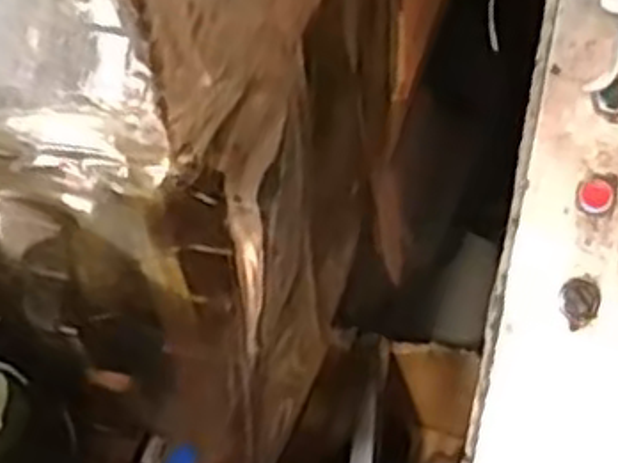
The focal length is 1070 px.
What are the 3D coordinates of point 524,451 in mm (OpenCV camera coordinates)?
(180, 184, 880)

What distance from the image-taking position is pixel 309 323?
0.874m

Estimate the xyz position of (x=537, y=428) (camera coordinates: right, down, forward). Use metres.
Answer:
(0.191, 0.166, 0.881)

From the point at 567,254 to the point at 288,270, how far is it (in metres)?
0.239

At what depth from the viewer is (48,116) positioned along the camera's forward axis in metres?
0.596

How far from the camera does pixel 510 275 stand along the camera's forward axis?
89.5 cm

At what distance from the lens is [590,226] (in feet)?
2.903

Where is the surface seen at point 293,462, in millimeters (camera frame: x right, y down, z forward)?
(-14, 289, 1378)

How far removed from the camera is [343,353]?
1.316 metres

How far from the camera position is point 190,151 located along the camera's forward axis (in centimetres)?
59.9

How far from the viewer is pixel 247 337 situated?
776 millimetres

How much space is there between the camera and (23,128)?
60.5 centimetres

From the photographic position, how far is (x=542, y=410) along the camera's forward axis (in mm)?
881
